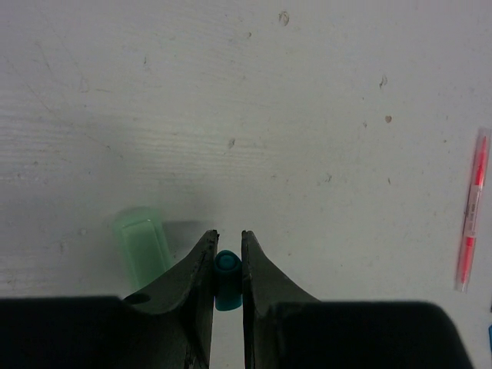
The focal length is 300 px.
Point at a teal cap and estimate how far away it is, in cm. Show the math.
Position in the image: (227, 271)
Endpoints: (227, 250), (228, 310)
Size in pixels = sqrt((228 - 227)**2 + (310 - 250)**2) = 60 px
True size ~ 2.7 cm
Depth = focal length * true size / size in pixels = 300 * 2.7 / 60 = 13.5 cm
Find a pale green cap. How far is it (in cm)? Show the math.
Position in the image: (142, 248)
Endpoints: (121, 254), (165, 238)
Size in pixels = sqrt((165 - 121)**2 + (254 - 238)**2) = 47 px
True size ~ 2.3 cm
Depth = focal length * true size / size in pixels = 300 * 2.3 / 47 = 14.7 cm
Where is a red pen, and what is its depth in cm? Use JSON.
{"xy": [471, 207], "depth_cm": 27.5}
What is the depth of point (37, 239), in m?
0.14
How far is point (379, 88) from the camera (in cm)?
21.8
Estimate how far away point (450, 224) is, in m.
0.27
